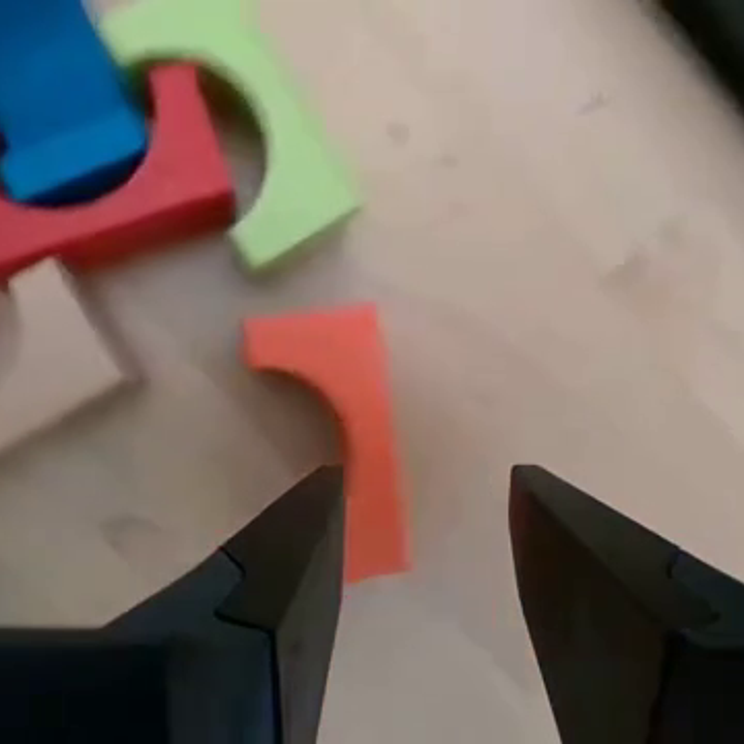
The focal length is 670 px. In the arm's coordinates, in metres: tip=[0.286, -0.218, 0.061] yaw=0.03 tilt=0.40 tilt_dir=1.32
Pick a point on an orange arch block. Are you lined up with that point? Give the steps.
Orange arch block: pixel (321, 348)
Going straight down, the gripper lands at: (392, 462)
Gap right in the picture ≈ -0.015 m
Gap up in the picture ≈ 0.024 m
Picture right, in the arm's axes = (cos(yaw), sin(yaw)) = (cos(0.03), sin(0.03)) = (1.000, 0.030)
Picture up, in the arm's axes = (-sin(yaw), cos(yaw)) = (-0.030, 1.000)
Move = gap right × picture right + gap up × picture up = -0.015 × (1.000, 0.030) + 0.024 × (-0.030, 1.000) = (-0.016, 0.024) m
Goal = tip + move = (0.286, -0.218) + (-0.016, 0.024) = (0.270, -0.194) m
Distance to move = √((-0.016)² + 0.024²) = 0.029 m
Lined up (within 0.02 m)? 0.029 ≥ 0.02, so no
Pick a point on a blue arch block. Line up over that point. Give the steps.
Blue arch block: pixel (50, 81)
Going straight down, the gripper lands at: (392, 462)
Gap right in the picture ≈ -0.073 m
Gap up in the picture ≈ 0.080 m
Picture right, in the arm's axes = (cos(yaw), sin(yaw)) = (cos(0.03), sin(0.03)) = (1.000, 0.030)
Picture up, in the arm's axes = (-sin(yaw), cos(yaw)) = (-0.030, 1.000)
Move = gap right × picture right + gap up × picture up = -0.073 × (1.000, 0.030) + 0.080 × (-0.030, 1.000) = (-0.075, 0.078) m
Goal = tip + move = (0.286, -0.218) + (-0.075, 0.078) = (0.211, -0.140) m
Distance to move = √((-0.075)² + 0.078²) = 0.108 m
Already lined up (within 0.02 m)? 0.108 ≥ 0.02, so no
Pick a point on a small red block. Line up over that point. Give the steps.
Small red block: pixel (174, 203)
Going straight down, the gripper lands at: (392, 462)
Gap right in the picture ≈ -0.046 m
Gap up in the picture ≈ 0.054 m
Picture right, in the arm's axes = (cos(yaw), sin(yaw)) = (cos(0.03), sin(0.03)) = (1.000, 0.030)
Picture up, in the arm's axes = (-sin(yaw), cos(yaw)) = (-0.030, 1.000)
Move = gap right × picture right + gap up × picture up = -0.046 × (1.000, 0.030) + 0.054 × (-0.030, 1.000) = (-0.048, 0.053) m
Goal = tip + move = (0.286, -0.218) + (-0.048, 0.053) = (0.238, -0.165) m
Distance to move = √((-0.048)² + 0.053²) = 0.072 m
Already lined up (within 0.02 m)? 0.072 ≥ 0.02, so no
